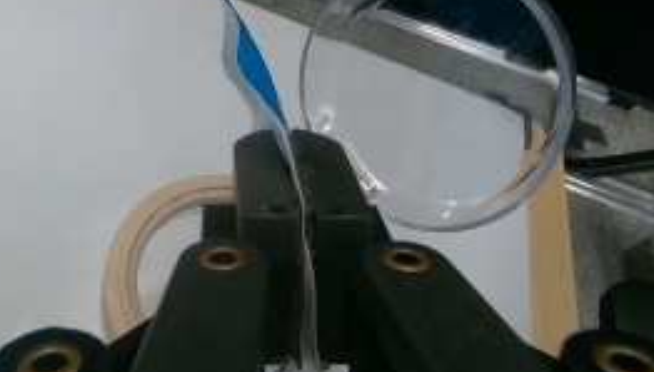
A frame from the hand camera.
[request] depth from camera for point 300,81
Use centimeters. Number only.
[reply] 17.7
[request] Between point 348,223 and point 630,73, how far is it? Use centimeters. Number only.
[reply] 141.0
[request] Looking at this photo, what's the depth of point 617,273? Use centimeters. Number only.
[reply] 134.8
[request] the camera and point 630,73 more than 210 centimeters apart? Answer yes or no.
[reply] No
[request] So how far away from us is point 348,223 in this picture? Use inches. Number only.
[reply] 3.7
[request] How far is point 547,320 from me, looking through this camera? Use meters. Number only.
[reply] 0.329
